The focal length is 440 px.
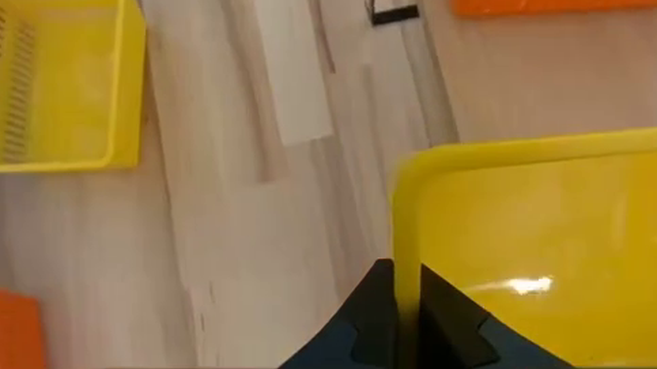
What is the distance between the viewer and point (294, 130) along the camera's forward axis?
356 millimetres

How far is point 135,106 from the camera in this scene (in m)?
0.350

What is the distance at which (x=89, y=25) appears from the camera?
1.235ft

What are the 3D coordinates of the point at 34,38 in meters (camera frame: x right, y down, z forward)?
(-0.235, -0.116, 0.375)

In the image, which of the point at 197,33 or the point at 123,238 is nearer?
the point at 123,238

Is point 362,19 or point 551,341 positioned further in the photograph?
point 362,19

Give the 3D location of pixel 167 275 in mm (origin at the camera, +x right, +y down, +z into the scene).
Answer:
(-120, 69, 340)

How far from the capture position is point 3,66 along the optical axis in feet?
1.139

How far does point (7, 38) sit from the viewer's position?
1.160ft

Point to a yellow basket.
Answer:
(595, 273)

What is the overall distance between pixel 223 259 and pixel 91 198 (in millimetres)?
117

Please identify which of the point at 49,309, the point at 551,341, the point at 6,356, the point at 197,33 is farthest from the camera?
the point at 197,33

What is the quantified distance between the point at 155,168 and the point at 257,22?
0.479 ft

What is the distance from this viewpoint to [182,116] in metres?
0.367

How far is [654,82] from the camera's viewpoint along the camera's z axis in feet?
1.100

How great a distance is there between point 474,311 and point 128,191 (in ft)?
1.105

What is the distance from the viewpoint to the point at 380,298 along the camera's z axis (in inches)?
3.15

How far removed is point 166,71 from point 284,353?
9.63 inches
